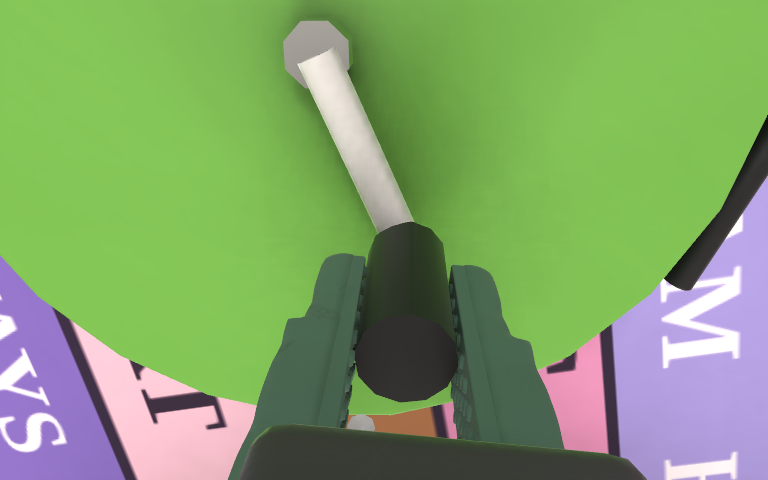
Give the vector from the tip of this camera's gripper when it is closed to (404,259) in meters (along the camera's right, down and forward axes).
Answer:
(-0.001, -0.008, -0.018)

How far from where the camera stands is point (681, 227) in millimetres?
187

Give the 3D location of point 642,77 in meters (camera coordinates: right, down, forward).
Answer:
(0.071, -0.045, 0.170)

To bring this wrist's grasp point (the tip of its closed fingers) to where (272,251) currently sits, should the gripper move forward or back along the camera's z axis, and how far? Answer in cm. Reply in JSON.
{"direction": "forward", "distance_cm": 2.7}

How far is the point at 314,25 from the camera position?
156 millimetres

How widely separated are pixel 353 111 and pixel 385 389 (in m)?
0.071

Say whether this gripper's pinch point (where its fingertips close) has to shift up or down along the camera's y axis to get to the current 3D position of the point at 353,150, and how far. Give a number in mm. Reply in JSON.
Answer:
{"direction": "up", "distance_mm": 37}

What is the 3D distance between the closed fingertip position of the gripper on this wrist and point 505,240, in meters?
0.041

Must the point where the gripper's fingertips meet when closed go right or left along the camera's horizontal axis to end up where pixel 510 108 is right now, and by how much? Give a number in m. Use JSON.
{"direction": "right", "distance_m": 0.030}

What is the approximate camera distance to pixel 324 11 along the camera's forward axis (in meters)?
0.166

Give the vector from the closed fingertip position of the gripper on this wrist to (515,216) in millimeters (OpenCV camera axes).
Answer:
(34, -20, 19)

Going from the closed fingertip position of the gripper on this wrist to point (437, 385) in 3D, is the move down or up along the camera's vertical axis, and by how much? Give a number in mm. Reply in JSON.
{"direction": "down", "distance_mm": 18}

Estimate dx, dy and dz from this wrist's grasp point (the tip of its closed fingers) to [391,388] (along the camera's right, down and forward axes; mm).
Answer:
(-4, 19, -35)

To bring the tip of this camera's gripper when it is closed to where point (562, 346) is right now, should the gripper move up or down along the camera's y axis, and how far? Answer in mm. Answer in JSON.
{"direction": "down", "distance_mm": 22}

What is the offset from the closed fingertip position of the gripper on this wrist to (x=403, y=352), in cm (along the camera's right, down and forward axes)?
(-0.2, 1.0, -3.9)

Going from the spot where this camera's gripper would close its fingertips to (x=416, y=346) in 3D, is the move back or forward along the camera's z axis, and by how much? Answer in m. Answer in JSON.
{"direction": "back", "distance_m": 0.040}

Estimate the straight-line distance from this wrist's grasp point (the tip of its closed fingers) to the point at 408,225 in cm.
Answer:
1.7

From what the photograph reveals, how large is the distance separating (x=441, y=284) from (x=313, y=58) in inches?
2.53

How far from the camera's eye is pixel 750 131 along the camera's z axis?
0.175m

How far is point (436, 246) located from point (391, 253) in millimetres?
16
